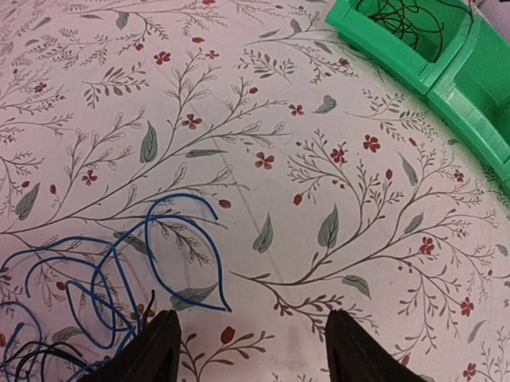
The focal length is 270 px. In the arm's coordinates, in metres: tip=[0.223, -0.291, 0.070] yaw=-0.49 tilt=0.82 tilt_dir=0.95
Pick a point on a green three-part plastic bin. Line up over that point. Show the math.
Green three-part plastic bin: at (452, 79)
Where the gripper would land: (238, 309)
Offset right in the picture ≈ 0.182 m
Offset up in the picture ≈ 0.172 m
Picture right, in the arm's axes = (cos(yaw), sin(yaw)) = (cos(-0.49), sin(-0.49)) = (0.882, -0.471)
Picture up, in the arm's axes = (-sin(yaw), cos(yaw)) = (0.471, 0.882)
Move = offset right × picture right + offset up × picture up = 0.182 × (0.882, -0.471) + 0.172 × (0.471, 0.882) = (0.242, 0.066) m
New position = tip + move = (0.223, -0.291) + (0.242, 0.066) = (0.465, -0.225) m
Distance to move = √(0.242² + 0.066²) = 0.251 m
Lined up already (within 0.02 m)? 0.251 ≥ 0.02, so no
